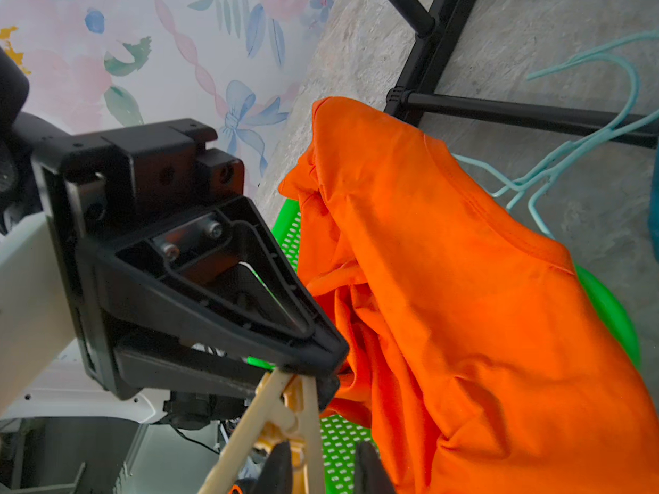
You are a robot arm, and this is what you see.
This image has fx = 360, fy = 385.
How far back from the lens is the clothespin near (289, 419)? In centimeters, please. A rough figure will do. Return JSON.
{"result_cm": 11}

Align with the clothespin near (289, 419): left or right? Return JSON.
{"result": "left"}

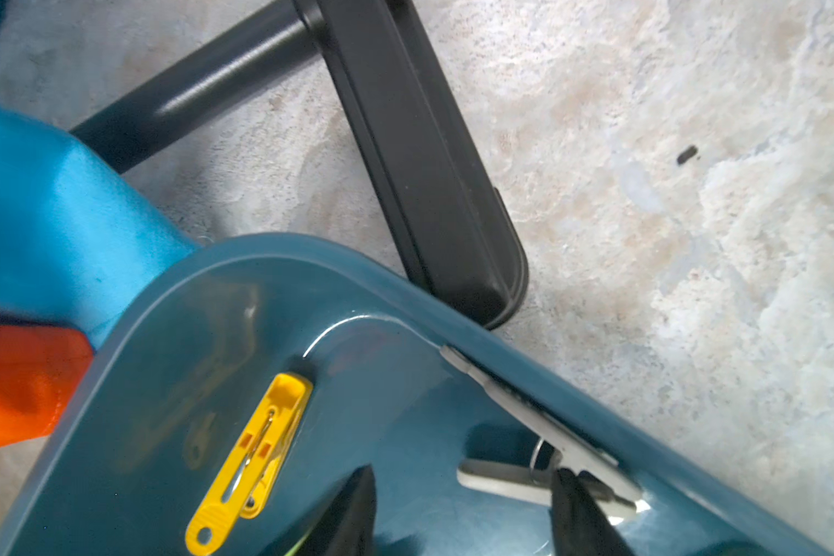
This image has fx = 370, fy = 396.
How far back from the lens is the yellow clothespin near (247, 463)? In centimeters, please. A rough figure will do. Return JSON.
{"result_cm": 13}

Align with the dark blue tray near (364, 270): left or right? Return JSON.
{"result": "left"}

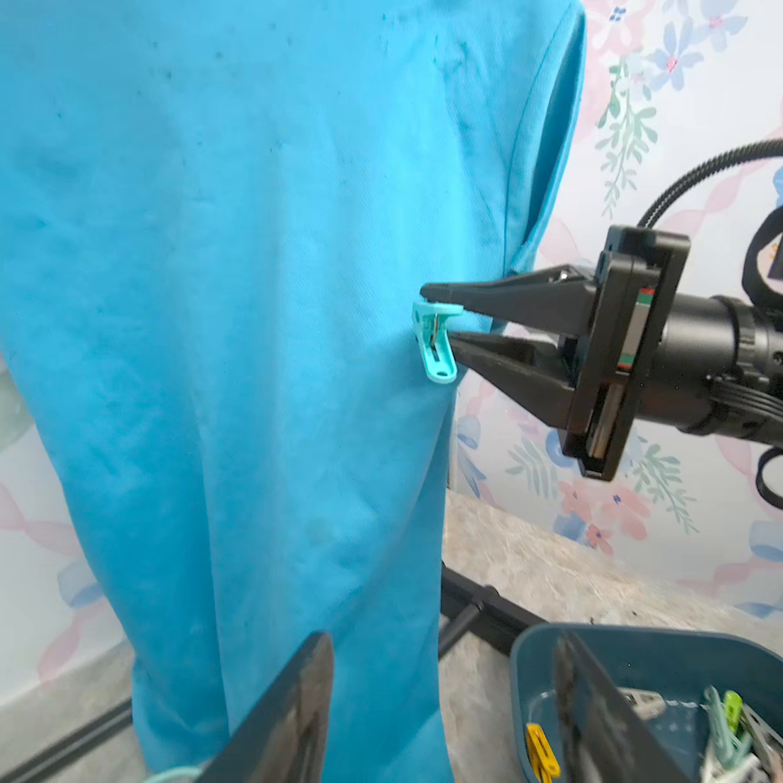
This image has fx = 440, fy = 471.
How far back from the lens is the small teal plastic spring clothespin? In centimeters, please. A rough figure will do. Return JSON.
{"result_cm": 20}

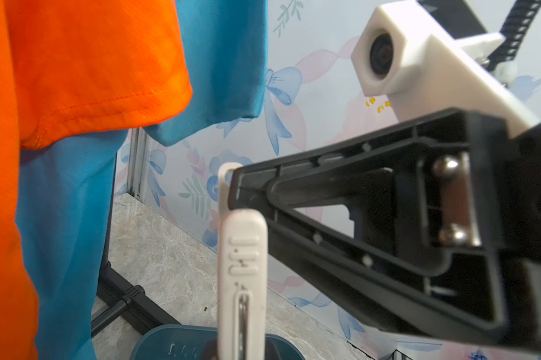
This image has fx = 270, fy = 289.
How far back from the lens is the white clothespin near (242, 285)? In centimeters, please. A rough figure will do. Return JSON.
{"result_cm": 7}

